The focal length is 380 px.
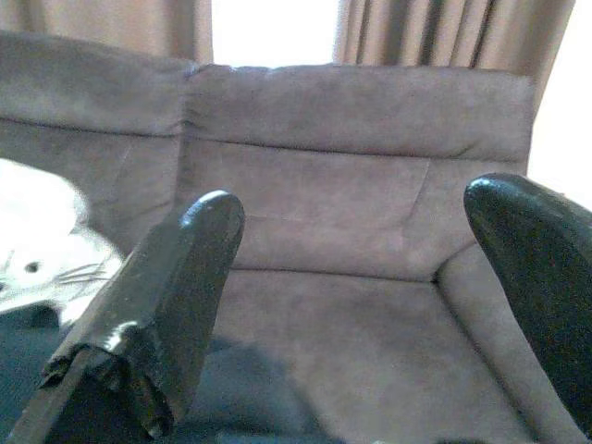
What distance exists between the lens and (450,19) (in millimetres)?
1031

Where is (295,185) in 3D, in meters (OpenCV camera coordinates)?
(-0.005, -0.077, 0.905)

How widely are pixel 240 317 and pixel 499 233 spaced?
0.725 m

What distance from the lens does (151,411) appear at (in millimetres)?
63

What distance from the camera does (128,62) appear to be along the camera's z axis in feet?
2.965

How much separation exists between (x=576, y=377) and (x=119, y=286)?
0.079 m

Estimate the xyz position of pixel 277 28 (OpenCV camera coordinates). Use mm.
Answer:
(-62, -565, 1115)

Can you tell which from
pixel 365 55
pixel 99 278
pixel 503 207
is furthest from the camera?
pixel 365 55

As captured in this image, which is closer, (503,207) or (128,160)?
(503,207)

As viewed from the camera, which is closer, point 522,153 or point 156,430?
point 156,430

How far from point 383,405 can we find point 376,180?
0.497m

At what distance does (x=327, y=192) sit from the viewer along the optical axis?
0.906m

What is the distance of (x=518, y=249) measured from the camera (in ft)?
0.260

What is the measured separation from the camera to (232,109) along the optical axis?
35.84 inches

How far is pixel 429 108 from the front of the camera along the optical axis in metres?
0.907

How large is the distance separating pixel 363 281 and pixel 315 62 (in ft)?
2.216

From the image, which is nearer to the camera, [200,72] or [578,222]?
[578,222]

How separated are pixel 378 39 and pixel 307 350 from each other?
0.880 m

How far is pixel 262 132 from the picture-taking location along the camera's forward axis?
2.983 ft

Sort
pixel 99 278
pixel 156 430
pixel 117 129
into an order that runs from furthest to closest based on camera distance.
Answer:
1. pixel 117 129
2. pixel 99 278
3. pixel 156 430

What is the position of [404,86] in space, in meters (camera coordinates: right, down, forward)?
(0.259, -0.317, 0.904)

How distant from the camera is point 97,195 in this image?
892 millimetres

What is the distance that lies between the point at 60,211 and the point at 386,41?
3.130ft
